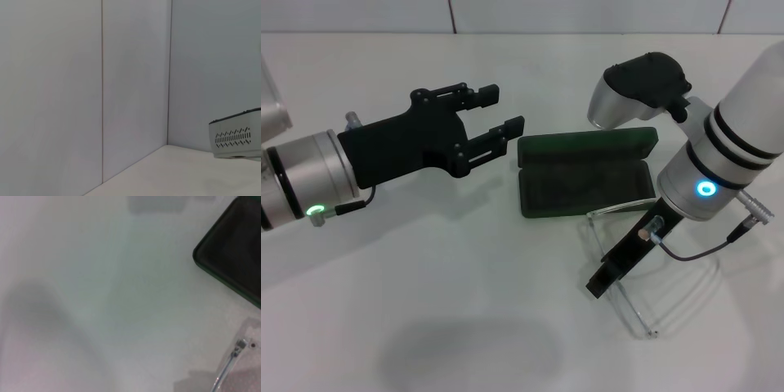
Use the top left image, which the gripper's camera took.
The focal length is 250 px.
In the real scene, the spot at pixel (8, 111) and the spot at pixel (229, 92) are separated by 64.1 cm, point to point.
Checking the spot at pixel (260, 86) against the spot at pixel (188, 121), the one with less depth is the spot at pixel (260, 86).
Of the spot at pixel (229, 92) and the spot at pixel (8, 111), the lower depth value goes to the spot at pixel (8, 111).
